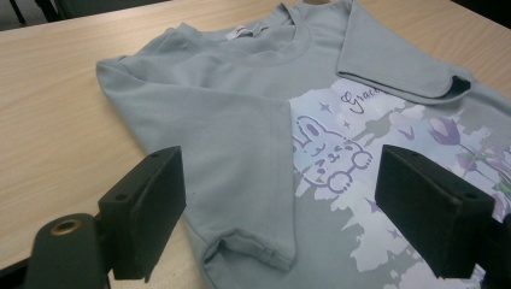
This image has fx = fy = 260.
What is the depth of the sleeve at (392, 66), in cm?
29.2
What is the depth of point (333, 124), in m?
0.233
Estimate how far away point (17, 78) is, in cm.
22.2
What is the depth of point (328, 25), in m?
0.346
